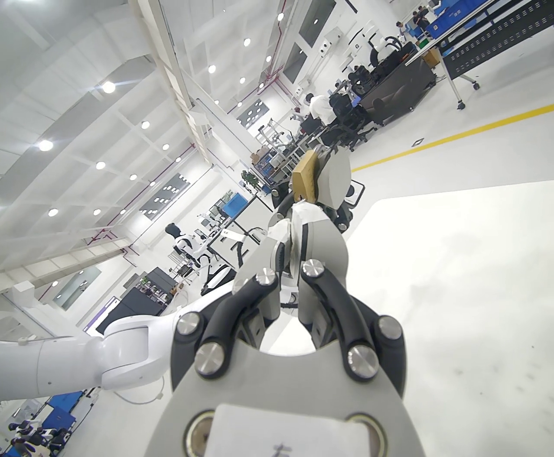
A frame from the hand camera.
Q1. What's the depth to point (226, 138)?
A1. I'd estimate 4.96 meters.

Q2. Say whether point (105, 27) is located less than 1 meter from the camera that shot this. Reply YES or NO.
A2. NO.

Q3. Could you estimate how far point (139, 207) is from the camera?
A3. Somewhere near 5.93 meters.

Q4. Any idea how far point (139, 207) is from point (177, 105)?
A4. Estimated: 3.16 meters.

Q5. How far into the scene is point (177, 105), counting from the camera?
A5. 4.49 meters from the camera.

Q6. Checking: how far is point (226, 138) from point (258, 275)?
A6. Looks like 5.50 meters.

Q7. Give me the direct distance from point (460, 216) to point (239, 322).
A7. They're about 0.50 meters apart.

